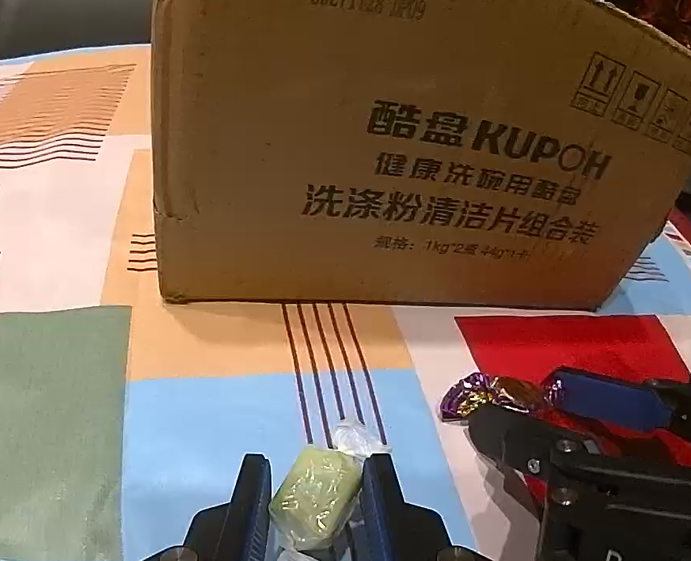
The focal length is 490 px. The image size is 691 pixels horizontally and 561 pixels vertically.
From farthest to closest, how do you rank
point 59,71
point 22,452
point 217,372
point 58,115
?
1. point 59,71
2. point 58,115
3. point 217,372
4. point 22,452

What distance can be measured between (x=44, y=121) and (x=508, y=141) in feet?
1.042

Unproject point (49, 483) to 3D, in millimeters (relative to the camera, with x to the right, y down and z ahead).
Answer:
(-94, 62, 124)

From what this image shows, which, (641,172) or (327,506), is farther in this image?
(641,172)

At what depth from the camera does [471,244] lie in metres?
0.197

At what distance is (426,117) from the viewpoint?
151 mm

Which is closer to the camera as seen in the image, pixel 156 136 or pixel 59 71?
pixel 156 136

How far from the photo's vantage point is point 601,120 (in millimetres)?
160

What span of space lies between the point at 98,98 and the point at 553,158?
336 mm

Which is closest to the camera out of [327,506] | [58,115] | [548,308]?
[327,506]

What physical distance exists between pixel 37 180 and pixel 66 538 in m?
0.212

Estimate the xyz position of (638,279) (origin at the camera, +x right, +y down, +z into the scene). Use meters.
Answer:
(0.204, -0.007, 0.297)

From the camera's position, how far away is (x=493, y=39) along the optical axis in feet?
0.440

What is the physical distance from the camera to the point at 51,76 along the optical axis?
368 mm

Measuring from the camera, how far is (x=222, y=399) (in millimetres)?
164

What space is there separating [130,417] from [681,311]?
1.116ft

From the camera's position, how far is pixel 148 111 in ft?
1.071

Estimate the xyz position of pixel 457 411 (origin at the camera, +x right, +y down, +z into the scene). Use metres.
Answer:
(0.043, 0.049, 0.176)

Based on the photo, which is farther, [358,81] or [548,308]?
[548,308]

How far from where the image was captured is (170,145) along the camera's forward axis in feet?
0.463

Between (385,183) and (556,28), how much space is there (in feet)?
0.267

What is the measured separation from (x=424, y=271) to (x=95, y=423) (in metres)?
0.142

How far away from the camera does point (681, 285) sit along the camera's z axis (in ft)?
1.025
